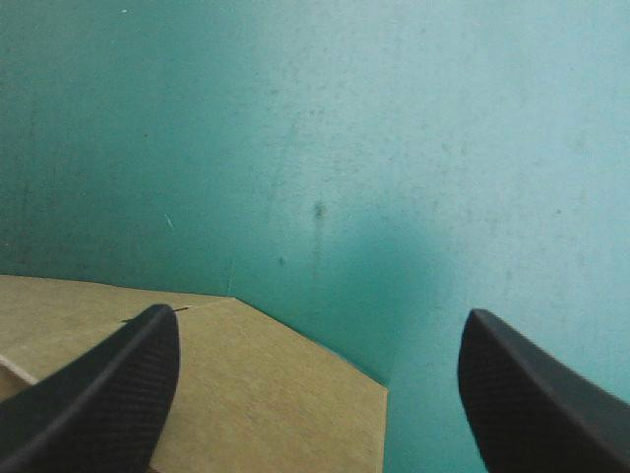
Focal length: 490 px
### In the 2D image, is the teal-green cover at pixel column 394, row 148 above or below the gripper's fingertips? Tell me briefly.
The teal-green cover at pixel column 394, row 148 appears above the gripper's fingertips in the 2D image.

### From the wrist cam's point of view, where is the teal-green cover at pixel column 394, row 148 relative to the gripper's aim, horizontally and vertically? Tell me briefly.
It needs 46 mm right and 7 mm up.

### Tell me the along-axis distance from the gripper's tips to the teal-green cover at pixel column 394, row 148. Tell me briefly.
182 mm.

